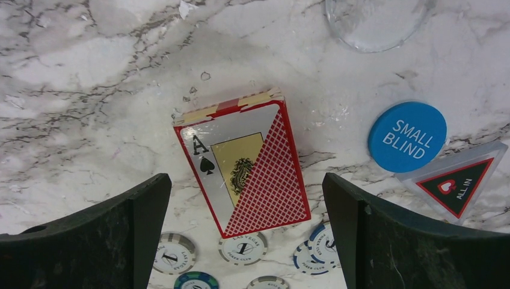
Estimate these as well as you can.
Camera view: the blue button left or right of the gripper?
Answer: right
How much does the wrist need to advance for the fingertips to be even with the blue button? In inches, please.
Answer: 1.4
